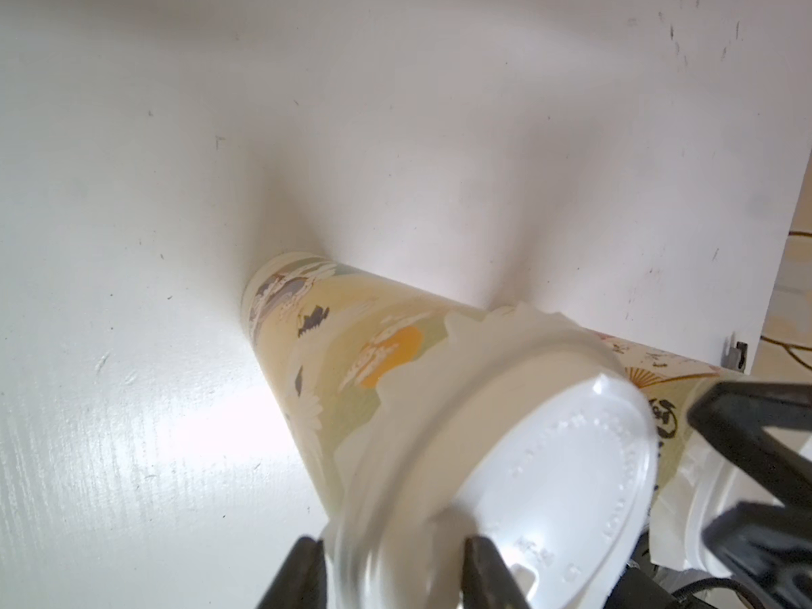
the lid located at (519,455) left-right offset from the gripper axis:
2.6 cm right
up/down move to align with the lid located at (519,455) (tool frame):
1.8 cm up
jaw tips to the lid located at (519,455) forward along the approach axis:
1.0 cm
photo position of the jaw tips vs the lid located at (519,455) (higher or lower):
lower
